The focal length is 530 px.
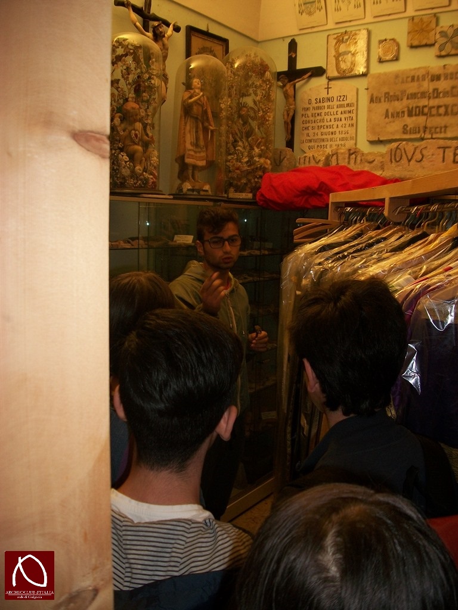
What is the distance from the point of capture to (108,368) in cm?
43

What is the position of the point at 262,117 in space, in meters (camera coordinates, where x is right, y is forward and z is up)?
(0.22, 3.52, 1.24)

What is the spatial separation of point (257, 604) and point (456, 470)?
69cm

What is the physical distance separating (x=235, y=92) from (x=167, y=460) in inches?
120

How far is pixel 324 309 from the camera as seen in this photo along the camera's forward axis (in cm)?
121

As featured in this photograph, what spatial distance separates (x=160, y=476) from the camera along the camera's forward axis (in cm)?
91

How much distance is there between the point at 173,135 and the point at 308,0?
5.26 ft

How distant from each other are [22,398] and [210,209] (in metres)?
2.39

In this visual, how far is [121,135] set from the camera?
2738mm

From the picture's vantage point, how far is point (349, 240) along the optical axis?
2.10 metres

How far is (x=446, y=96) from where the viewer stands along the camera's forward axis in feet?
11.6

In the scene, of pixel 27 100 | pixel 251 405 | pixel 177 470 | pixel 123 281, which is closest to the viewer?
pixel 27 100

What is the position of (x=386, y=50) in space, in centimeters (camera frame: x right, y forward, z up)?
(109, 371, 177)

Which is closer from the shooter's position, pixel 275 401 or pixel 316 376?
pixel 316 376

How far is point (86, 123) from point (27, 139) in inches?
1.8

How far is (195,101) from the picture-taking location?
3221 mm

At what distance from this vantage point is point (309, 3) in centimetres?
396

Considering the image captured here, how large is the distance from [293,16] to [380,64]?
814mm

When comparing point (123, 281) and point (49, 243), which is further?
point (123, 281)

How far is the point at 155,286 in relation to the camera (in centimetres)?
161

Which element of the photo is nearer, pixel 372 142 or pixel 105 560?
pixel 105 560

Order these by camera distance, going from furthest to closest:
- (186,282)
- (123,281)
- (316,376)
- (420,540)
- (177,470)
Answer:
(186,282) > (123,281) > (316,376) > (177,470) > (420,540)

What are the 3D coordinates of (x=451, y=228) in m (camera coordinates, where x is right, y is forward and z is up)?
(0.67, 1.60, 0.23)
